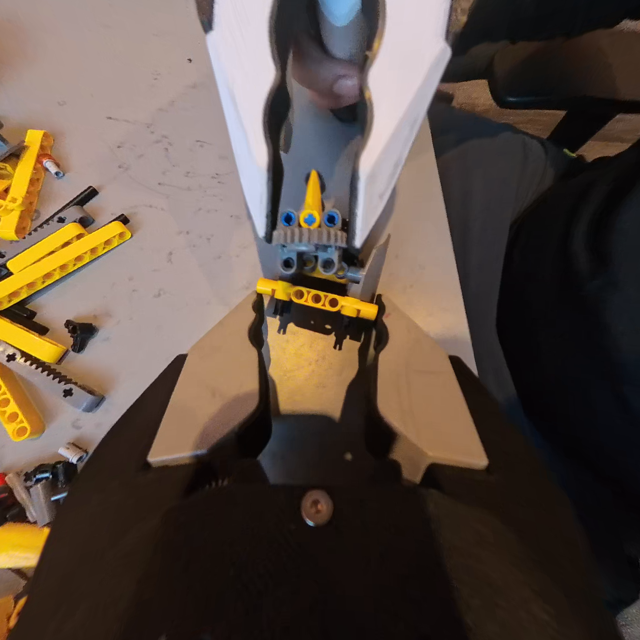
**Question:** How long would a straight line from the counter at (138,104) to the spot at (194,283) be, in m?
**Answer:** 0.134 m

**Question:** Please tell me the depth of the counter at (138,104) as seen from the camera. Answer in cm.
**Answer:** 17.8 cm

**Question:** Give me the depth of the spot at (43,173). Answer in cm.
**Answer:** 15.9 cm

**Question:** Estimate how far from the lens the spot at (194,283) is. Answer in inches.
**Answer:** 6.0 in

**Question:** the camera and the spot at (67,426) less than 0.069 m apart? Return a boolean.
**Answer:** false

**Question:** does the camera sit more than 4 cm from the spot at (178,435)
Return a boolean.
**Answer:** true

